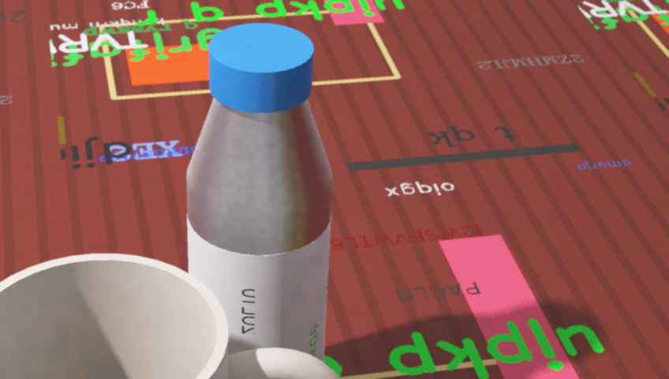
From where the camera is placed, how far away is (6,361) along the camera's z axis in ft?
1.243

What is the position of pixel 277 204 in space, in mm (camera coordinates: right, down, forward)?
(-17, 4, 386)

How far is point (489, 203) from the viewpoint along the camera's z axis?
57.3cm

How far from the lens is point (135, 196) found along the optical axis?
0.566 metres

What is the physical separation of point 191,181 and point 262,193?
2.5 centimetres

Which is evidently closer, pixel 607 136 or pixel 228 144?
pixel 228 144

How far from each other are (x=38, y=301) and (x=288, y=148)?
84mm

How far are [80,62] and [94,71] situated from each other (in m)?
0.012

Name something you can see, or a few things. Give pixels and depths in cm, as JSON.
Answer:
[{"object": "bottle", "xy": [262, 192], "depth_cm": 38.4}]

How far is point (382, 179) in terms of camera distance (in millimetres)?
585

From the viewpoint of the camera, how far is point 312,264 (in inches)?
15.96

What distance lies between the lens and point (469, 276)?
1.736ft

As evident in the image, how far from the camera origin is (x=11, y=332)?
376 mm

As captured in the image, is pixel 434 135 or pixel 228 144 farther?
pixel 434 135

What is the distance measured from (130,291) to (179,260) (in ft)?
0.473

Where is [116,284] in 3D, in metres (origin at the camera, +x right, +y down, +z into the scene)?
(-0.063, 0.028, 0.385)

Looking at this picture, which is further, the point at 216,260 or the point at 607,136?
the point at 607,136

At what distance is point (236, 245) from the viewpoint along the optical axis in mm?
393
